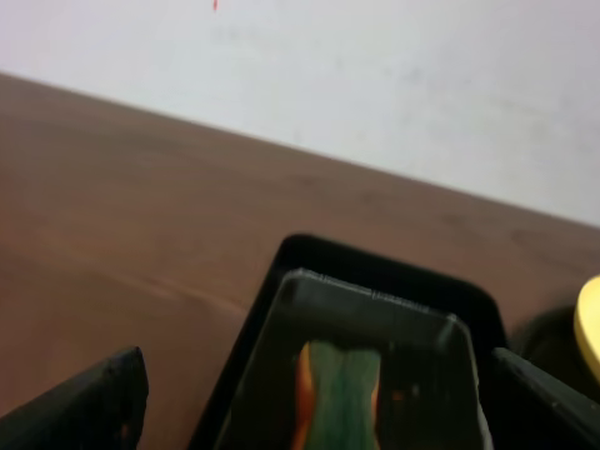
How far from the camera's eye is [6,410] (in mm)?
228

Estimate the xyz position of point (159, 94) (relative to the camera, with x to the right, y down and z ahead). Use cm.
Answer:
(-20.5, -19.1, 59.9)

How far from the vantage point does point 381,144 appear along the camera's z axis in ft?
1.922

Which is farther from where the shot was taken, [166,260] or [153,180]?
[153,180]

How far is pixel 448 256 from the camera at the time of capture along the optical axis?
1.471 ft

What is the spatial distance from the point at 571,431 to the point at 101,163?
0.494 m

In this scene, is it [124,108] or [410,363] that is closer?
[410,363]

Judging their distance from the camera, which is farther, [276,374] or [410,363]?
[410,363]

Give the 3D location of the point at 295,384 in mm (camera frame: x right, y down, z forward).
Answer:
(-3, 107, 273)

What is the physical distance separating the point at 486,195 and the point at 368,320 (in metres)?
0.370

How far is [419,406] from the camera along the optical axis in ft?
0.909

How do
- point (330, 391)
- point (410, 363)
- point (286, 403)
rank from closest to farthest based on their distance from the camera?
point (330, 391) → point (286, 403) → point (410, 363)

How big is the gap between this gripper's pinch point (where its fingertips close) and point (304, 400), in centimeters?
16.2

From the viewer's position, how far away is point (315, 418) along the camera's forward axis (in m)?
0.226

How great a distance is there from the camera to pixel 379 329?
0.331 meters

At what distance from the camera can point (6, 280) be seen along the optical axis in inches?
11.88

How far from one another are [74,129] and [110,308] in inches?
12.67

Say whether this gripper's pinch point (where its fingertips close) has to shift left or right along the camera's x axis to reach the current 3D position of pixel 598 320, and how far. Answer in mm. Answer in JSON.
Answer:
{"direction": "right", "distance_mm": 272}

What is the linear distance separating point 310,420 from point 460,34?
0.480 metres

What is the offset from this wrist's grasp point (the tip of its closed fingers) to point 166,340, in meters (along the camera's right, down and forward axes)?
(-0.095, 0.047, 0.191)

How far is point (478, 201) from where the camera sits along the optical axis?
1.927 ft

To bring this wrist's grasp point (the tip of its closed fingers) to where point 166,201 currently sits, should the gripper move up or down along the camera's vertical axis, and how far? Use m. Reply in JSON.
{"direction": "up", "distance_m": 0.058}

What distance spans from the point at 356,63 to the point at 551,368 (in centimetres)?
41.4

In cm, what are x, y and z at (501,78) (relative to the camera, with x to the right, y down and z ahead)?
(26.2, -19.0, 51.5)

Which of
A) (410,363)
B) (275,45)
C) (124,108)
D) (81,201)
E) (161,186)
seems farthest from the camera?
(124,108)

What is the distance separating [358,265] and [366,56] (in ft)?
1.017

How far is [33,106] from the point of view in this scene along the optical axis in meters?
0.551
